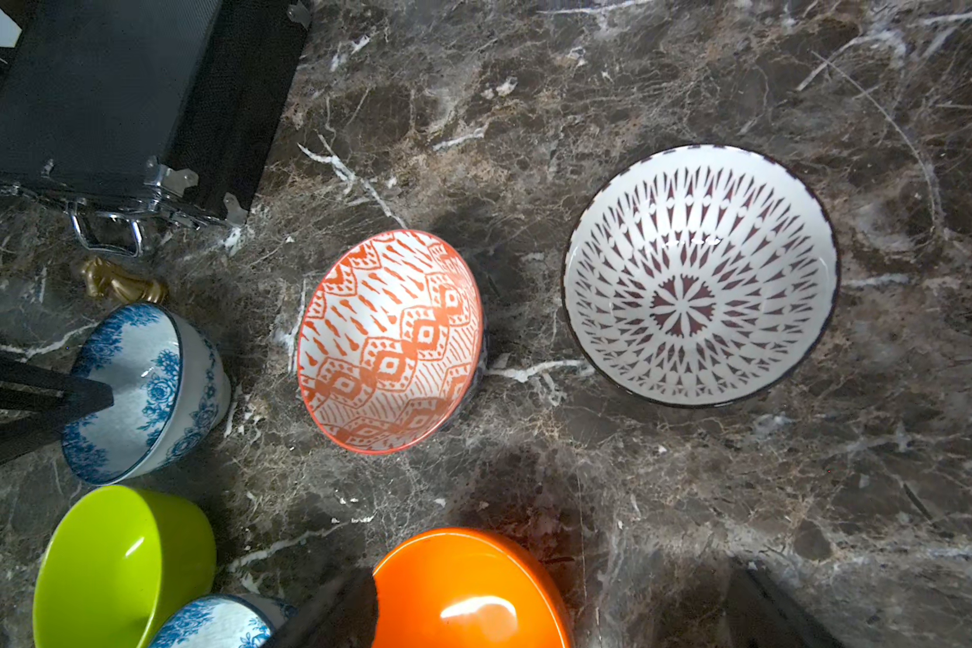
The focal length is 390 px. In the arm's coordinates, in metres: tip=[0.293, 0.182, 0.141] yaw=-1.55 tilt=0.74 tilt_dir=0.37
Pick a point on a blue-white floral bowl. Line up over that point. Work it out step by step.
Blue-white floral bowl: pixel (148, 354)
Going straight down, the gripper lands at: (619, 512)
Offset right in the picture ≈ -0.351 m
Offset up in the picture ≈ 0.097 m
Picture right, in the arm's axes = (cos(yaw), sin(yaw)) = (cos(-1.55), sin(-1.55)) = (0.021, -1.000)
Picture up, in the arm's axes = (-sin(yaw), cos(yaw)) = (1.000, 0.021)
Move = offset right * picture right + offset up * picture up = -0.351 * (0.021, -1.000) + 0.097 * (1.000, 0.021) = (0.090, 0.353) m
Goal = tip + move = (0.293, 0.182) + (0.090, 0.353) = (0.383, 0.535) m
Length of the move = sqrt(0.090^2 + 0.353^2) = 0.364 m
Already lined up (within 0.02 m)? 0.364 >= 0.02, so no
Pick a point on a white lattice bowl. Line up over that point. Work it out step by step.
White lattice bowl: pixel (701, 276)
Going straight down, the gripper lands at: (619, 512)
Offset right in the picture ≈ 0.050 m
Offset up in the picture ≈ 0.119 m
Picture right, in the arm's axes = (cos(yaw), sin(yaw)) = (cos(-1.55), sin(-1.55)) = (0.021, -1.000)
Picture up, in the arm's axes = (-sin(yaw), cos(yaw)) = (1.000, 0.021)
Move = offset right * picture right + offset up * picture up = 0.050 * (0.021, -1.000) + 0.119 * (1.000, 0.021) = (0.120, -0.048) m
Goal = tip + move = (0.293, 0.182) + (0.120, -0.048) = (0.413, 0.134) m
Length of the move = sqrt(0.120^2 + (-0.048)^2) = 0.129 m
Already lined up (within 0.02 m)? 0.129 >= 0.02, so no
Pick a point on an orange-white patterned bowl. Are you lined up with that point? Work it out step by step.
Orange-white patterned bowl: pixel (393, 322)
Going straight down, the gripper lands at: (619, 512)
Offset right in the picture ≈ -0.142 m
Offset up in the picture ≈ 0.108 m
Picture right, in the arm's axes = (cos(yaw), sin(yaw)) = (cos(-1.55), sin(-1.55)) = (0.021, -1.000)
Picture up, in the arm's axes = (-sin(yaw), cos(yaw)) = (1.000, 0.021)
Move = offset right * picture right + offset up * picture up = -0.142 * (0.021, -1.000) + 0.108 * (1.000, 0.021) = (0.105, 0.144) m
Goal = tip + move = (0.293, 0.182) + (0.105, 0.144) = (0.398, 0.326) m
Length of the move = sqrt(0.105^2 + 0.144^2) = 0.178 m
Lined up (within 0.02 m)? 0.178 >= 0.02, so no
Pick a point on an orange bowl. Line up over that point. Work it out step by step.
Orange bowl: pixel (471, 629)
Going straight down, the gripper lands at: (619, 512)
Offset right in the picture ≈ -0.080 m
Offset up in the picture ≈ -0.058 m
Picture right, in the arm's axes = (cos(yaw), sin(yaw)) = (cos(-1.55), sin(-1.55)) = (0.021, -1.000)
Picture up, in the arm's axes = (-sin(yaw), cos(yaw)) = (1.000, 0.021)
Move = offset right * picture right + offset up * picture up = -0.080 * (0.021, -1.000) + (-0.058) * (1.000, 0.021) = (-0.060, 0.079) m
Goal = tip + move = (0.293, 0.182) + (-0.060, 0.079) = (0.233, 0.261) m
Length of the move = sqrt((-0.060)^2 + 0.079^2) = 0.099 m
Already lined up (within 0.02 m)? 0.099 >= 0.02, so no
